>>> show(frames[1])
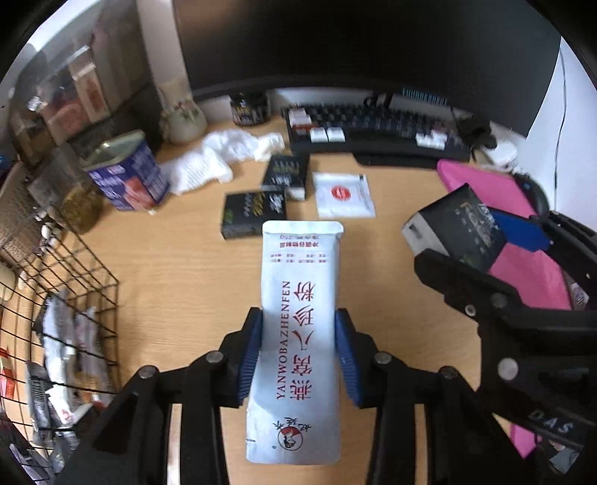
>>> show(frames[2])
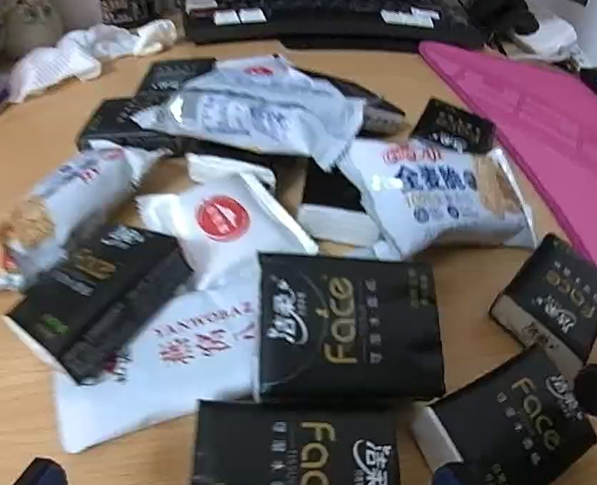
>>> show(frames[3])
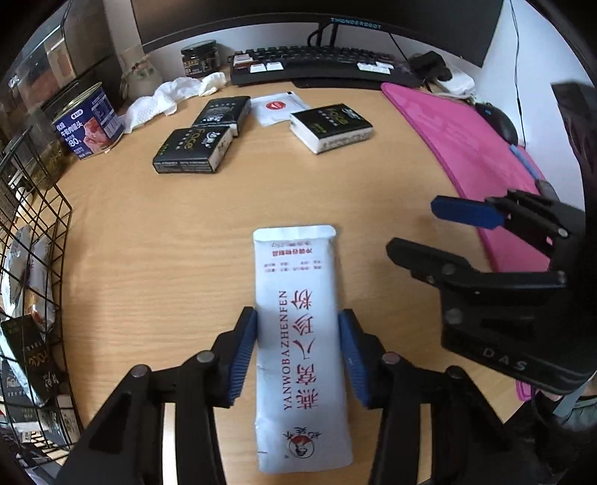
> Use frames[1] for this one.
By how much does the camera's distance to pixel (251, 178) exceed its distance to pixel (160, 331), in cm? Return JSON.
{"value_cm": 9.2}
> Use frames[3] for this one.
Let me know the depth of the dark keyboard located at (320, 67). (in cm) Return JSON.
{"value_cm": 24.5}
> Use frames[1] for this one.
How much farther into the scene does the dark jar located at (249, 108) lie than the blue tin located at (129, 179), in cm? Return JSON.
{"value_cm": 11.2}
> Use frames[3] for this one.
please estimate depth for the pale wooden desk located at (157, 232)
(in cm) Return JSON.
{"value_cm": 14.9}
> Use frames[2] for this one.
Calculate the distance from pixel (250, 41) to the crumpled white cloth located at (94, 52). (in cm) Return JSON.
{"value_cm": 13.2}
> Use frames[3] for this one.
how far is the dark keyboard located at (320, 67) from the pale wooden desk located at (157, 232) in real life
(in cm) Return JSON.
{"value_cm": 30.2}
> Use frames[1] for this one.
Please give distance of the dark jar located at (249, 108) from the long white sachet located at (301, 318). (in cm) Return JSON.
{"value_cm": 32.6}
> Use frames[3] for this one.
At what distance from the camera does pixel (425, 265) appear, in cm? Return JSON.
{"value_cm": 10.5}
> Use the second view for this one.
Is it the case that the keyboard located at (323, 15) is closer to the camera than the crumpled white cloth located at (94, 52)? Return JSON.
{"value": false}
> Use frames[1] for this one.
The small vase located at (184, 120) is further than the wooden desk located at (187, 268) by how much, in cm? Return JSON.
{"value_cm": 8.1}
